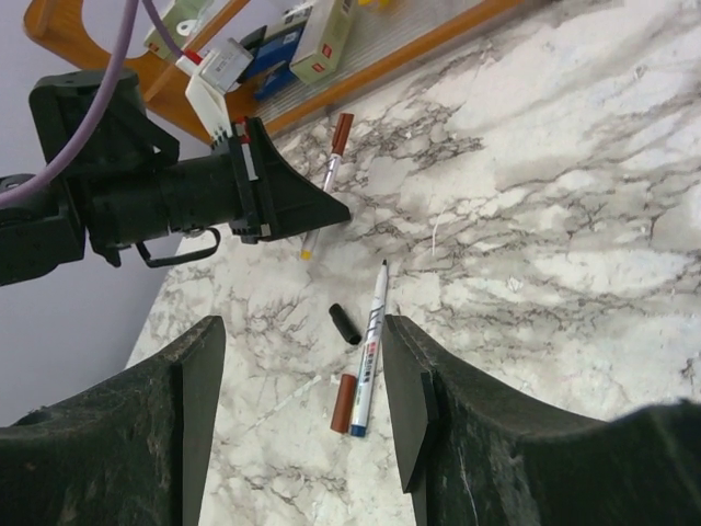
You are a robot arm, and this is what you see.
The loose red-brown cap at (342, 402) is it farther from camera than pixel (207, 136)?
No
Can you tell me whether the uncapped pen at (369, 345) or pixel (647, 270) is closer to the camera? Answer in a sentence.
Between the uncapped pen at (369, 345) and pixel (647, 270), the one closer to the camera is pixel (647, 270).
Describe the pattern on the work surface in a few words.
Grey marble-like veins on white
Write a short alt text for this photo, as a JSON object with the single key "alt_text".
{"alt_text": "A black robot gripper reaches over a marble-patterned surface with pens and loose caps, seen between two dark fingers in the foreground."}
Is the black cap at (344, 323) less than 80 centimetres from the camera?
Yes
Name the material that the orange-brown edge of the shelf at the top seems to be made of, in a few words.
Wood
